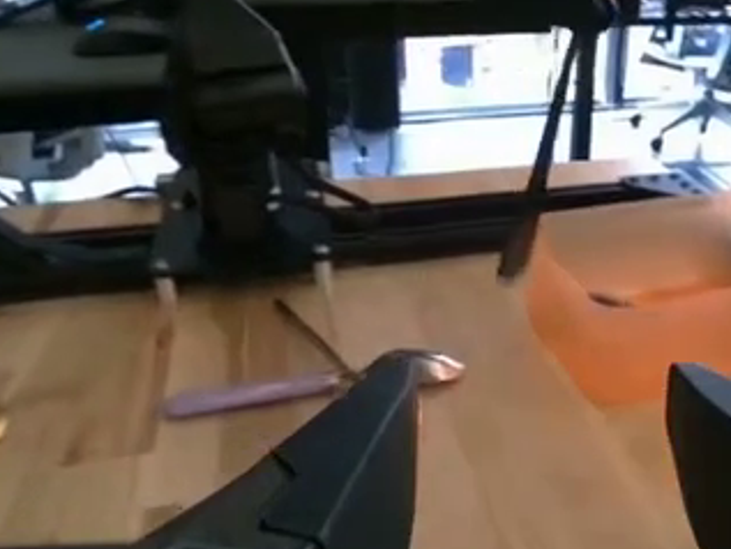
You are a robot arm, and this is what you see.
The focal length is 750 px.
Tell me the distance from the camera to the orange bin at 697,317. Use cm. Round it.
About 39 centimetres

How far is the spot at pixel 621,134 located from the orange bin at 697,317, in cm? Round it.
About 318 centimetres

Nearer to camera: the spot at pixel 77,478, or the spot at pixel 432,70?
The spot at pixel 77,478

